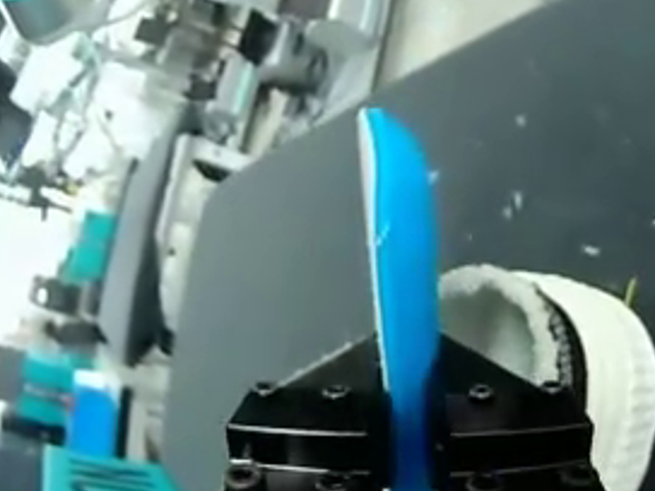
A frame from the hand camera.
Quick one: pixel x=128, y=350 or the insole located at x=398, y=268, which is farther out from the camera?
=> pixel x=128, y=350
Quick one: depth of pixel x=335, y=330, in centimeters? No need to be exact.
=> ~31 cm
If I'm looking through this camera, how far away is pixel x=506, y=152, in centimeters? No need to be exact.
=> ~22 cm
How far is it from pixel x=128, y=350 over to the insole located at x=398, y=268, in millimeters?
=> ~1290 mm
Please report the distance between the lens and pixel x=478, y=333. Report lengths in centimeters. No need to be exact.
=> ~15 cm
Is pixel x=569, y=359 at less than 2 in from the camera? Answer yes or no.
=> no
